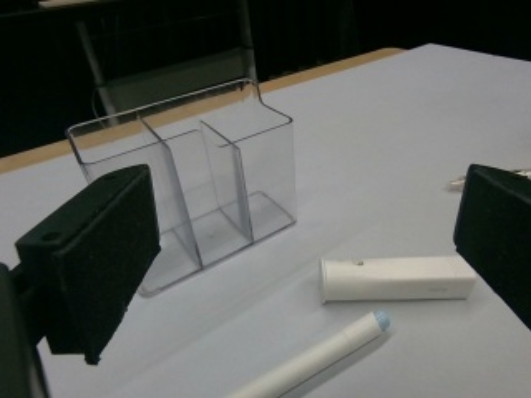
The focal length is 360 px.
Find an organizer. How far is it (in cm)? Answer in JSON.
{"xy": [229, 201], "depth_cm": 23.6}
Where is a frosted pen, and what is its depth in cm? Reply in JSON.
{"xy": [360, 332], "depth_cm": 19.5}
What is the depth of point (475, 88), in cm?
49.6
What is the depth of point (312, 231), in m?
0.278
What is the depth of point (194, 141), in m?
0.200
